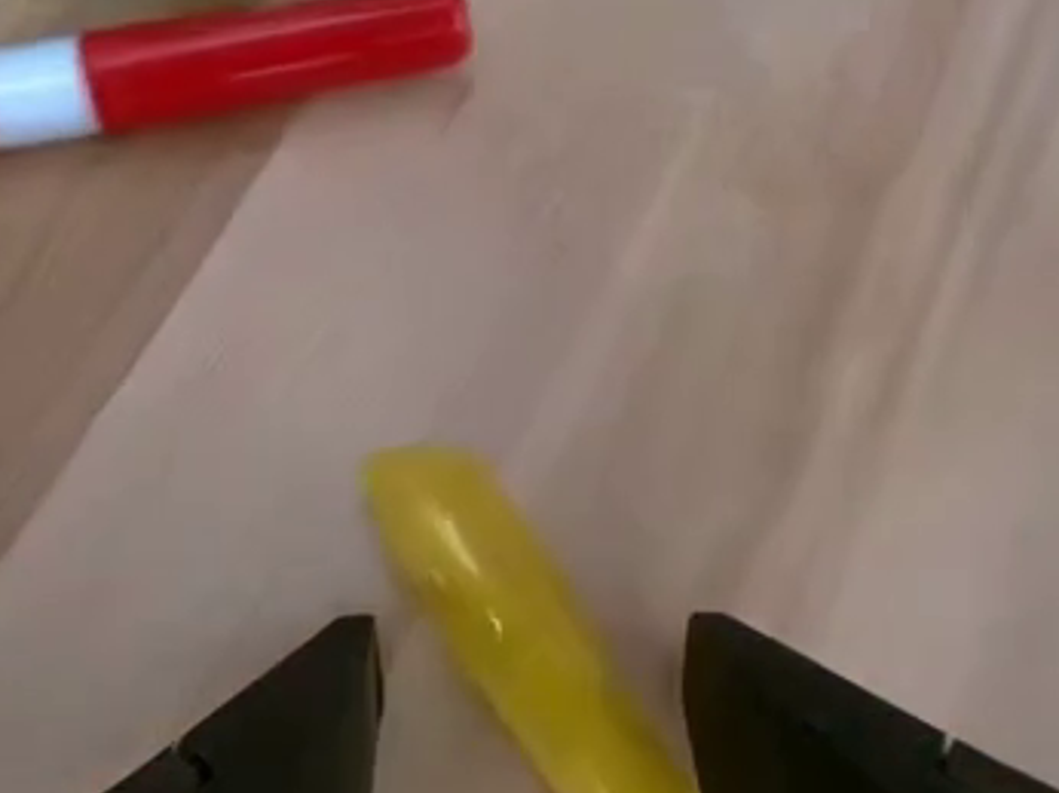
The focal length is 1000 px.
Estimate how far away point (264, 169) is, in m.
0.125
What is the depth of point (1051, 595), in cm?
12.0
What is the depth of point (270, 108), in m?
0.126
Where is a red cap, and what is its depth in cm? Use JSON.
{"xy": [276, 56], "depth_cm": 11.7}
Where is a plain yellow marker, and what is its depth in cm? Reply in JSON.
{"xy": [555, 696], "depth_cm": 10.7}
